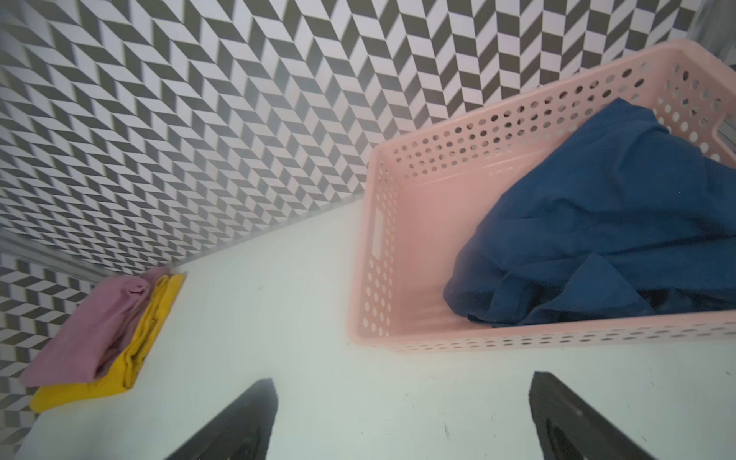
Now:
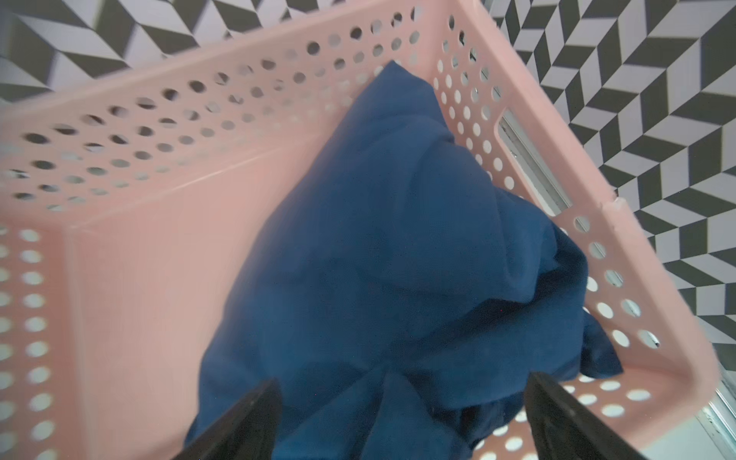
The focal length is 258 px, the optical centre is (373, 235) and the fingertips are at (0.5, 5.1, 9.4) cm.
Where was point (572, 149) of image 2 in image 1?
out of view
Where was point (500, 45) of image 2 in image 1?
[723, 72]
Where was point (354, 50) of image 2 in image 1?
[583, 98]
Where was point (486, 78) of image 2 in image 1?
[706, 97]
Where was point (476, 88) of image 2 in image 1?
[696, 106]
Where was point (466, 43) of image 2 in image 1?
[688, 78]
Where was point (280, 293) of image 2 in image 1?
[515, 223]
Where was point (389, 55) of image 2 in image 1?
[615, 95]
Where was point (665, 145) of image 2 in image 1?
out of view
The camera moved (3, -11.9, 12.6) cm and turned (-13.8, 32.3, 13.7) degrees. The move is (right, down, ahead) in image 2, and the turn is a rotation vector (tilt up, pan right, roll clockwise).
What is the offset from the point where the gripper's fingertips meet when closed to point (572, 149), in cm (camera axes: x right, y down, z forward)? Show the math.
Same point in image 1: out of view, so can't triangulate
Depth by eye ≈ 13.2 cm
Right of the camera ≈ 10.2 cm
Down from the camera ≈ -4.1 cm
From the fingertips = (right, down, depth) - fingertips = (10.2, -4.1, 13.2) - (0.5, 5.1, 9.4) = (9.7, -9.2, 3.8) cm
Between the fingers? no
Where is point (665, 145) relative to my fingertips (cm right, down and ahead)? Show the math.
Same point in image 1: out of view, so can't triangulate
Depth by eye ≈ 19.8 cm
Right of the camera ≈ 22.5 cm
Down from the camera ≈ -6.5 cm
From the fingertips = (right, down, depth) - fingertips = (22.5, -6.5, 19.8) - (0.5, 5.1, 9.4) = (22.0, -11.6, 10.4) cm
Between the fingers? no
